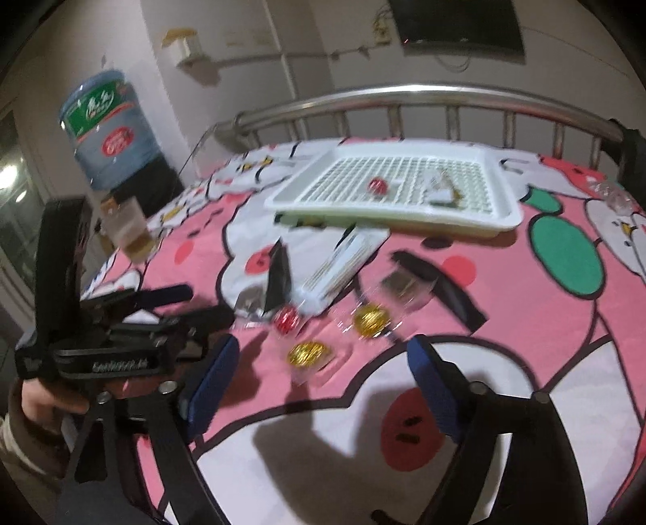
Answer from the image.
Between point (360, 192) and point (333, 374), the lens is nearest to point (333, 374).
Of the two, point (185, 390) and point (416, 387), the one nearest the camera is point (185, 390).
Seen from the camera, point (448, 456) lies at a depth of 10.3 centimeters.
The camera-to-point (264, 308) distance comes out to 20.9 centimeters.
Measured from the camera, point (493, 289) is 17.9 centimeters away.
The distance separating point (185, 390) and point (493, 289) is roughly 22.7 centimeters.
